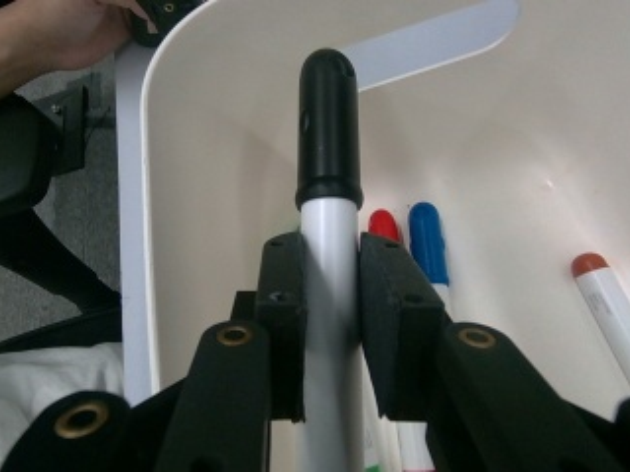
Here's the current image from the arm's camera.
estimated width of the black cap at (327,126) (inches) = 0.6
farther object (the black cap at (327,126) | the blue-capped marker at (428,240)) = blue-capped marker
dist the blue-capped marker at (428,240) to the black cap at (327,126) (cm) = 13.0
